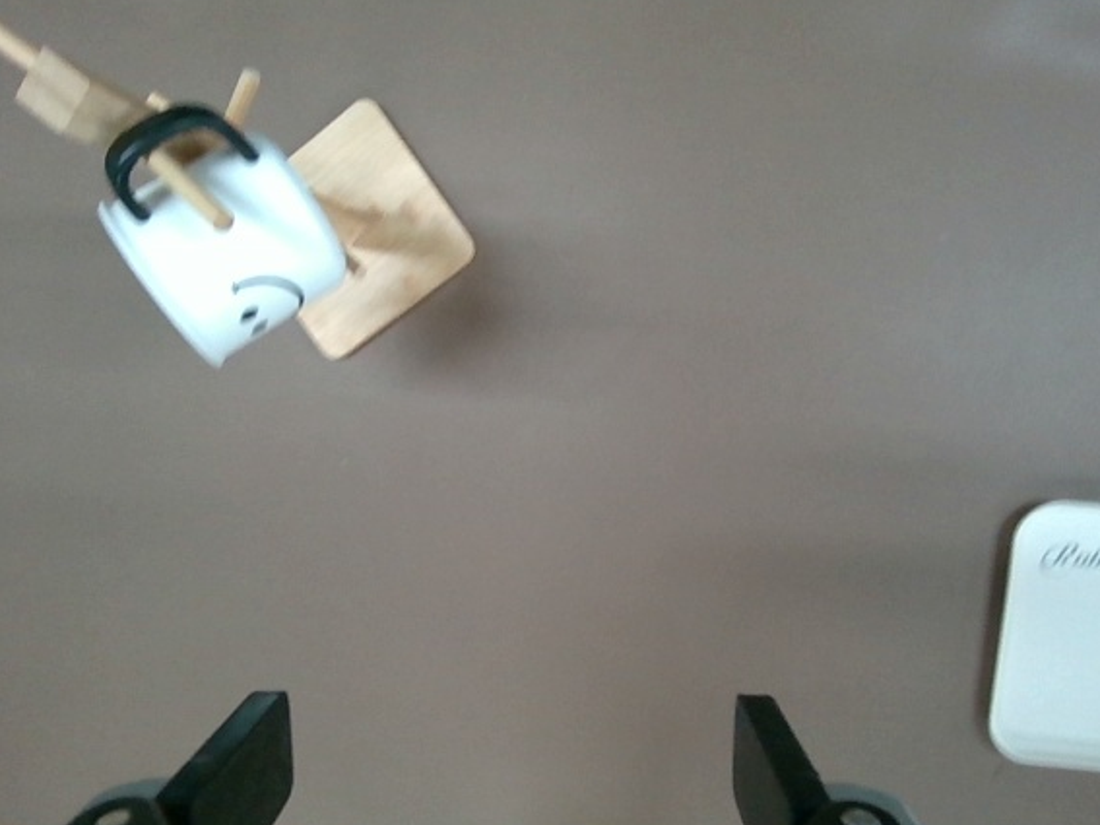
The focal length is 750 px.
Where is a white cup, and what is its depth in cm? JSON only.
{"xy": [226, 286], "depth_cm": 35.3}
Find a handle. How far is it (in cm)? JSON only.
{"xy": [156, 131], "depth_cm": 32.6}
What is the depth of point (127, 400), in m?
0.685
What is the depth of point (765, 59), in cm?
59.8
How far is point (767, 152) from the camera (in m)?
0.605
